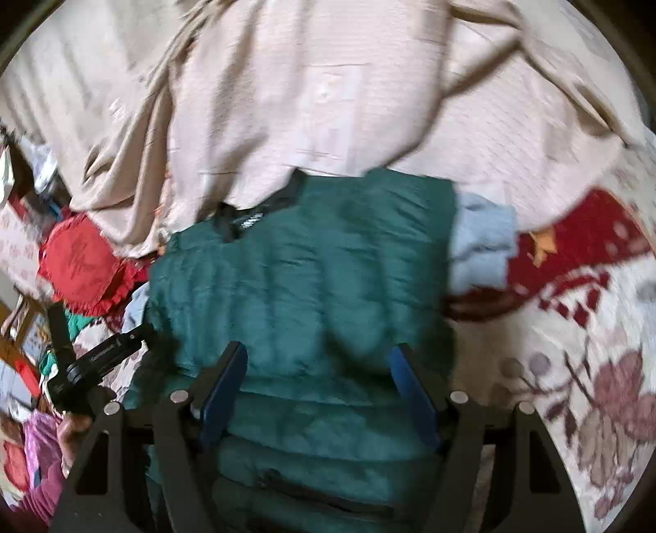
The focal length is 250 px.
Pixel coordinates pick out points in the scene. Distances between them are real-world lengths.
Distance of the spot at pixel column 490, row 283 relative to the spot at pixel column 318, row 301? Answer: Somewhere around 18.5 cm.
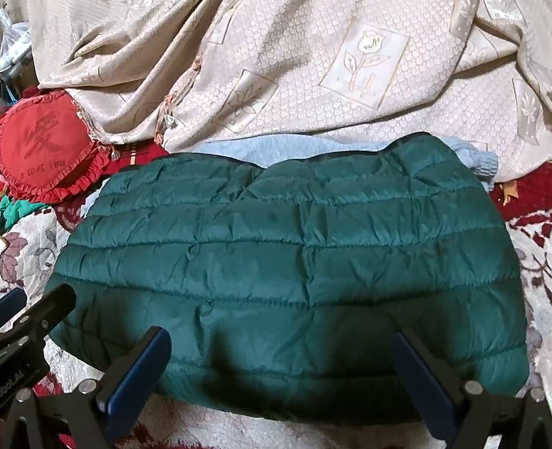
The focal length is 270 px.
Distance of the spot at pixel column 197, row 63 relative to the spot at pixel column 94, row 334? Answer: Somewhere around 49.2 cm.
